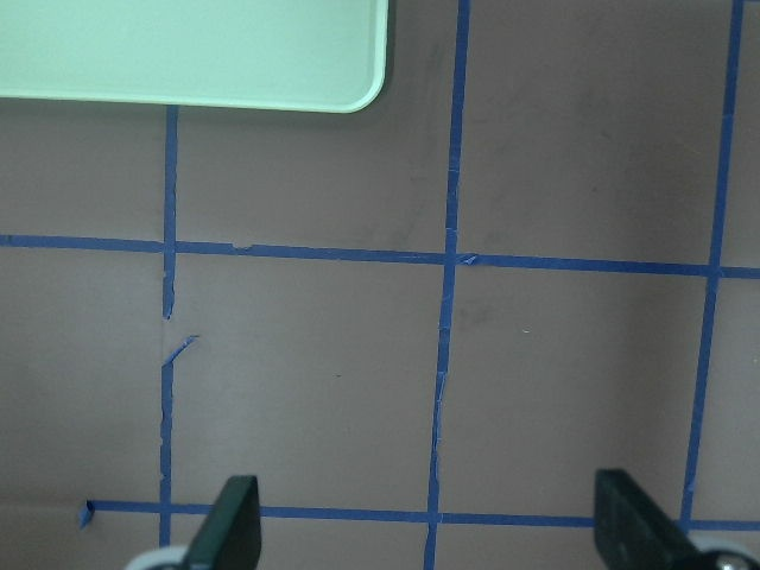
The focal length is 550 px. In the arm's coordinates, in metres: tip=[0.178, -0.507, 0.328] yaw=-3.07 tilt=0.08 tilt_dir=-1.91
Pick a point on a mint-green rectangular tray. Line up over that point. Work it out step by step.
Mint-green rectangular tray: at (263, 54)
Going straight down, the gripper lands at: (388, 340)
Error right in the picture ≈ -0.100 m
Error up in the picture ≈ 0.244 m
Picture right, in the arm's axes = (cos(yaw), sin(yaw)) = (cos(-3.07), sin(-3.07)) = (-0.997, -0.072)
Picture up, in the arm's axes = (-sin(yaw), cos(yaw)) = (0.072, -0.997)
Move = error right × picture right + error up × picture up = -0.100 × (-0.997, -0.072) + 0.244 × (0.072, -0.997) = (0.117, -0.236) m
Target = tip + move = (0.178, -0.507) + (0.117, -0.236) = (0.295, -0.743) m
Distance to move = √(0.117² + (-0.236)²) = 0.263 m
Lined up before the move (within 0.02 m)? 0.263 ≥ 0.02, so no
